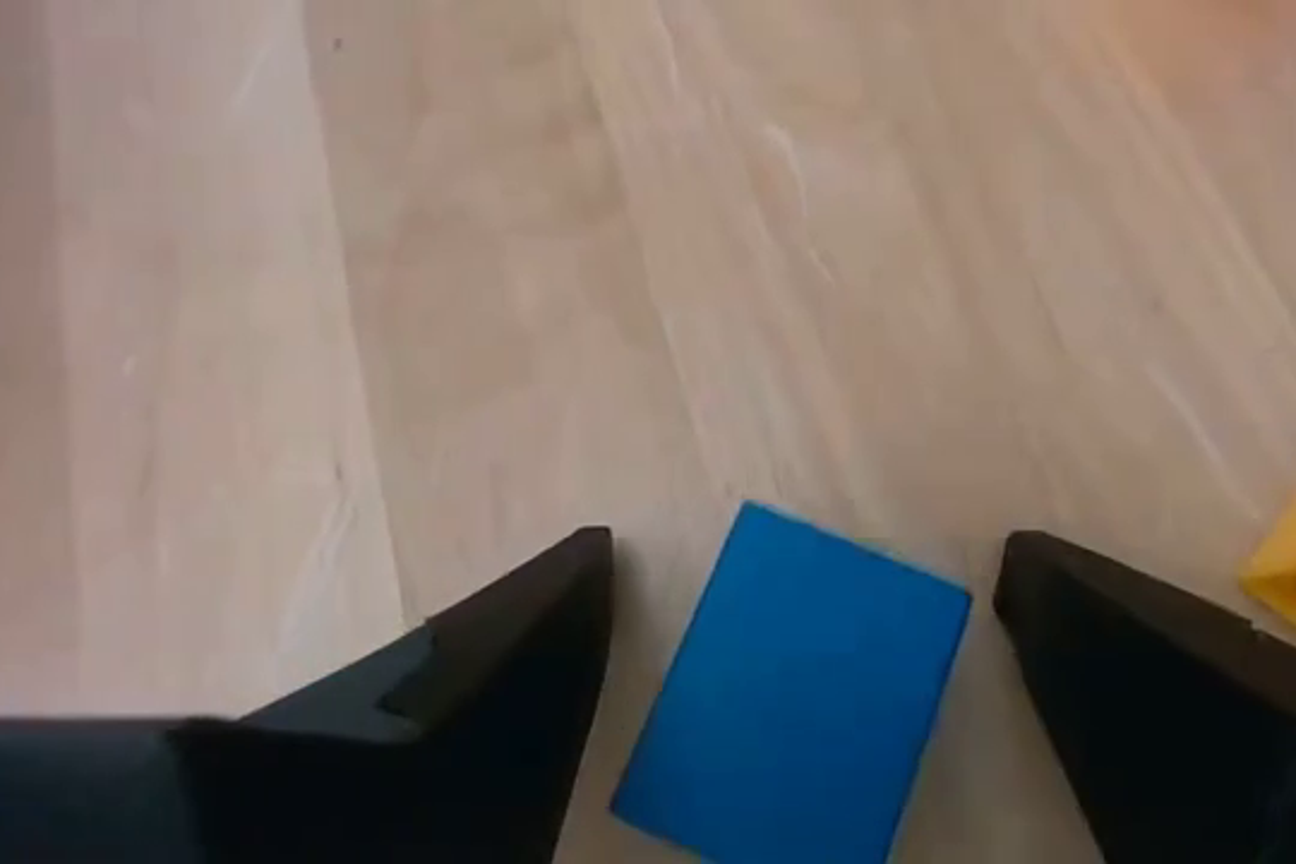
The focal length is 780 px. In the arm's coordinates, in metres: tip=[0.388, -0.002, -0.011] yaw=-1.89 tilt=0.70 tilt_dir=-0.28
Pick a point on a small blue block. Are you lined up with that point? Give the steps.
Small blue block: at (778, 747)
Where the gripper would land if lowered vertically: (817, 575)
Offset right in the image ≈ -0.005 m
Offset up in the image ≈ -0.023 m
Image right, in the arm's axes = (cos(yaw), sin(yaw)) = (cos(-1.89), sin(-1.89)) = (-0.314, -0.949)
Image up, in the arm's axes = (-sin(yaw), cos(yaw)) = (0.949, -0.314)
Move = offset right × image right + offset up × image up = -0.005 × (-0.314, -0.949) + (-0.023) × (0.949, -0.314) = (-0.020, 0.012) m
Target = tip + move = (0.388, -0.002) + (-0.020, 0.012) = (0.368, 0.010) m
Length of the move = √((-0.020)² + 0.012²) = 0.023 m
Lined up (within 0.02 m)? 0.023 ≥ 0.02, so no
